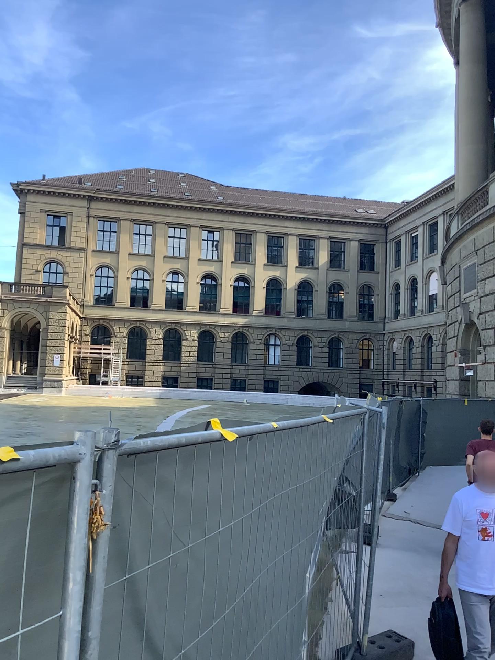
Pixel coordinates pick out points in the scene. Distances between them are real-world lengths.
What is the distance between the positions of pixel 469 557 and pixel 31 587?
10.7ft

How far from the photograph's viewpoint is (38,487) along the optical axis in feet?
3.63

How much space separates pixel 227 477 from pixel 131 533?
673 millimetres

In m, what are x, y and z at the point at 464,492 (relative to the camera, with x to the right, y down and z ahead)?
(1.46, 1.14, 3.69)

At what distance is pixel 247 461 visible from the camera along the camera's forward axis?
7.26 ft

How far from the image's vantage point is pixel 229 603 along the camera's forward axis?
7.46 ft

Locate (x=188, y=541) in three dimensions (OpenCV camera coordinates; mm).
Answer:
(-201, 753, 1890)

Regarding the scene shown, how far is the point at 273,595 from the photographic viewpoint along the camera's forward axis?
2902mm

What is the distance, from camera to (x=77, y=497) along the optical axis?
3.67 feet

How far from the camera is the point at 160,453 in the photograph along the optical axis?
1.53 meters

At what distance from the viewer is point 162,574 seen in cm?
185

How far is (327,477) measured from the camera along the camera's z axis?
322 centimetres

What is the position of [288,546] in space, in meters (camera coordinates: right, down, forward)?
(0.21, 1.13, 2.76)

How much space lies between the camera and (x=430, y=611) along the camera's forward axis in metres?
3.78
